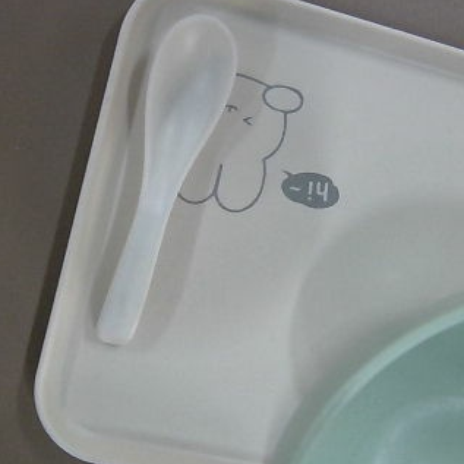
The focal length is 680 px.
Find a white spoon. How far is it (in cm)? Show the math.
Location: (193, 69)
Edge pixels: (103, 339), (211, 16)
Span in the image = √((211 − 103)² + (339 − 16)²) = 341 px
Actual span ≈ 14.7 cm
Distance from the camera = focal length × actual span ÷ span in the image = 680 × 14.7 ÷ 341 = 29.3 cm
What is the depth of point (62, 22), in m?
0.299
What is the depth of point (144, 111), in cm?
29.6
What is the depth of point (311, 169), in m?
0.320
